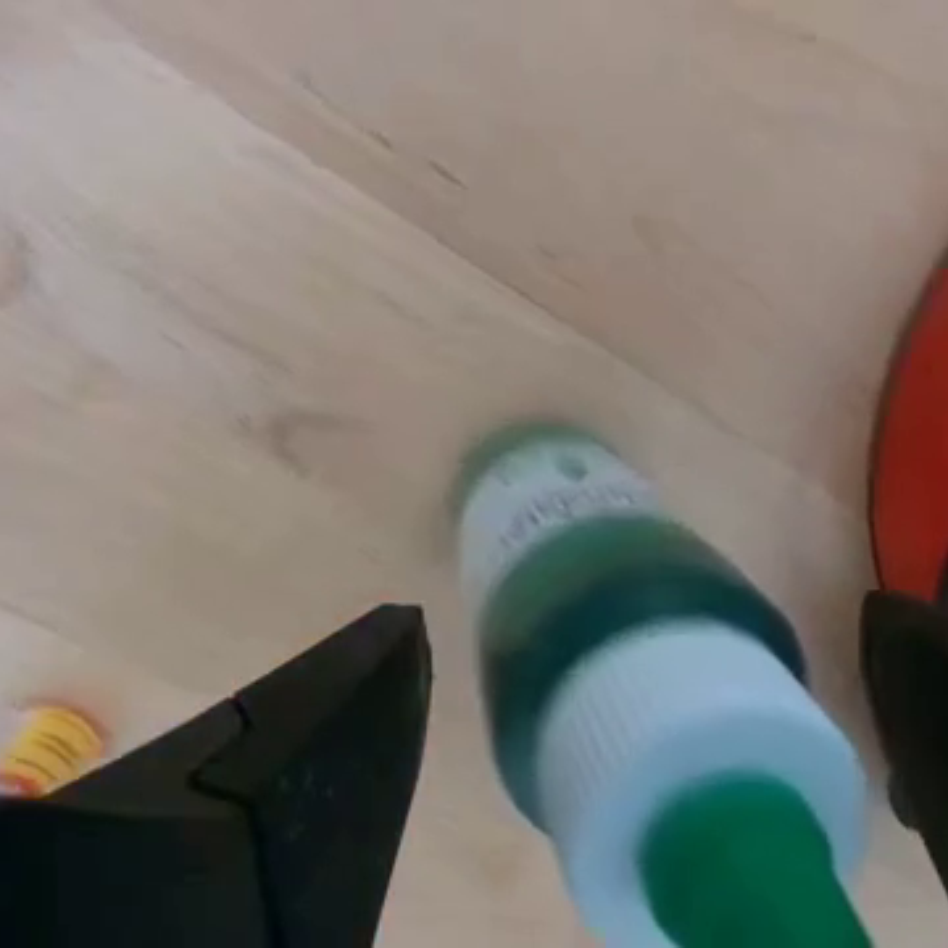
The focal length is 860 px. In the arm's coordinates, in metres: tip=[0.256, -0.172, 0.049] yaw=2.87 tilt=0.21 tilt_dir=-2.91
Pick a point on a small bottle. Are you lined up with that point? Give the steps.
Small bottle: at (678, 759)
Where the gripper would land: (647, 622)
Gap right in the picture ≈ -0.009 m, ignoring height (the point only appears right of the landing spot because of the viewpoint)
Gap up in the picture ≈ 0.005 m, ignoring height (the point only appears below the landing spot because of the viewpoint)
Picture right, in the arm's axes = (cos(yaw), sin(yaw)) = (cos(2.87), sin(2.87)) = (-0.963, 0.268)
Picture up, in the arm's axes = (-sin(yaw), cos(yaw)) = (-0.268, -0.963)
Move = gap right · picture right + gap up · picture up = -0.009 · (-0.963, 0.268) + 0.005 · (-0.268, -0.963) = (0.007, -0.007) m
New position = tip + move = (0.256, -0.172) + (0.007, -0.007) = (0.263, -0.179) m
Distance to move = √(0.007² + (-0.007)²) = 0.010 m
Lined up (within 0.02 m)? 0.010 < 0.02, so yes
